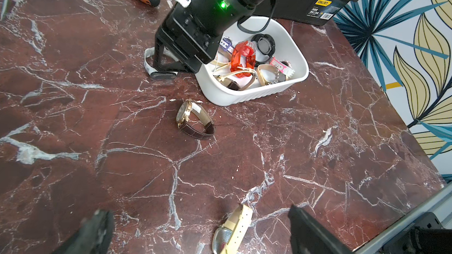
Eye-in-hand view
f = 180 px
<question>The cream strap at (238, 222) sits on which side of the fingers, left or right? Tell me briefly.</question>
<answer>The answer is right.</answer>
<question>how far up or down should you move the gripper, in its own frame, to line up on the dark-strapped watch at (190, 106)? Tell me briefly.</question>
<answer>You'd move 1.4 inches down.</answer>
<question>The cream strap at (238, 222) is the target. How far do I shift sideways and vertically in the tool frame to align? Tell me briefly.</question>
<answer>Go 1.9 inches right and 5.2 inches down.</answer>
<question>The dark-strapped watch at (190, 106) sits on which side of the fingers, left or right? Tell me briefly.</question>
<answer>The answer is left.</answer>
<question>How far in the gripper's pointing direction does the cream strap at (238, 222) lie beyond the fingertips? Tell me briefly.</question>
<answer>Something like 3.3 inches.</answer>
